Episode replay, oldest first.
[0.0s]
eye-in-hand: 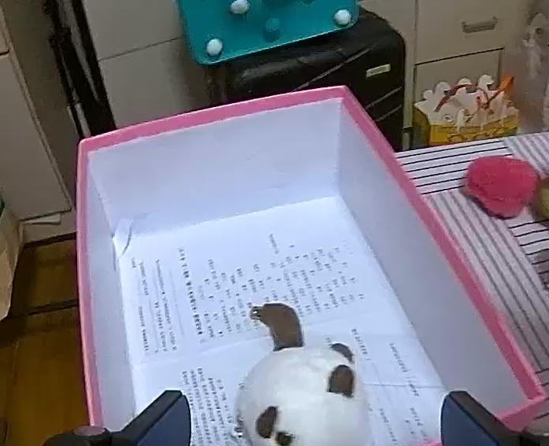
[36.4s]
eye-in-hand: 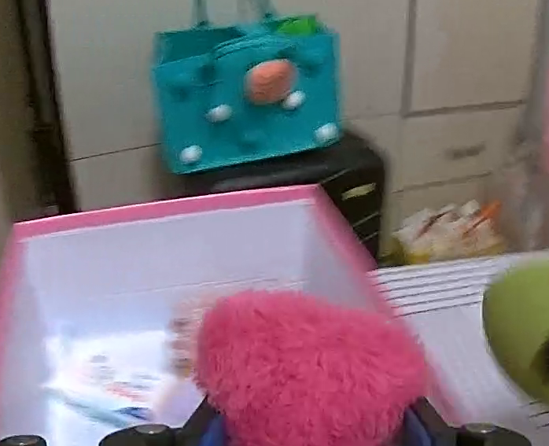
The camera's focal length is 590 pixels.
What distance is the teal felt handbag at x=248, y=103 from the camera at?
36.1 in
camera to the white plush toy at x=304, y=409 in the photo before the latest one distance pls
11.4 in
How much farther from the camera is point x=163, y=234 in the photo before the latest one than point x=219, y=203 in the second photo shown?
3.8 in
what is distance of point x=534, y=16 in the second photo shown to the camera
47.5 in
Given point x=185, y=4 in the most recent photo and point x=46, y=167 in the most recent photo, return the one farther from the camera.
Point x=46, y=167 in the most recent photo
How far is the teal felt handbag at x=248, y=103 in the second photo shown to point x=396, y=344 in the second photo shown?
31.8 in
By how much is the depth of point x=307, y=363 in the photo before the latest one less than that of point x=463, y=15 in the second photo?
33.3 in
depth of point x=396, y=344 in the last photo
5.6 in
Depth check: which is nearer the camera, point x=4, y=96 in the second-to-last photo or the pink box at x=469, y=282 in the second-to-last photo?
The pink box at x=469, y=282 in the second-to-last photo
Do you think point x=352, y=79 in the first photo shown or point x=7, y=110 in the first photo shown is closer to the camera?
Point x=352, y=79 in the first photo shown
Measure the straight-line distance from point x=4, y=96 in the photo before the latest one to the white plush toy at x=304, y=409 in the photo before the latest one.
44.5 in
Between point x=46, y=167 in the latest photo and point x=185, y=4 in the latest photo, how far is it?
20.5 in
